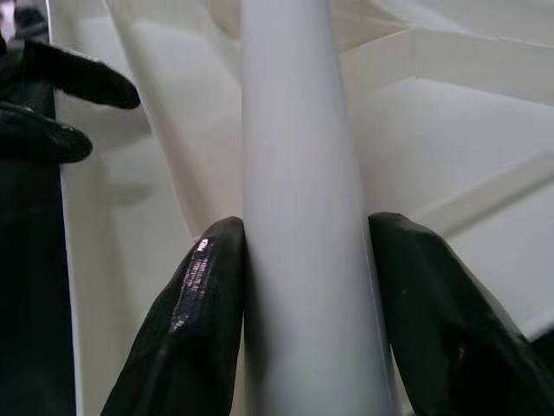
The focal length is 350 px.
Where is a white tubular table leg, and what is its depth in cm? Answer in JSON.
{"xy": [325, 360], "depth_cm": 6.9}
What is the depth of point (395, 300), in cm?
7.1
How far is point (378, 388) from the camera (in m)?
0.070
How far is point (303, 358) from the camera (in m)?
0.070
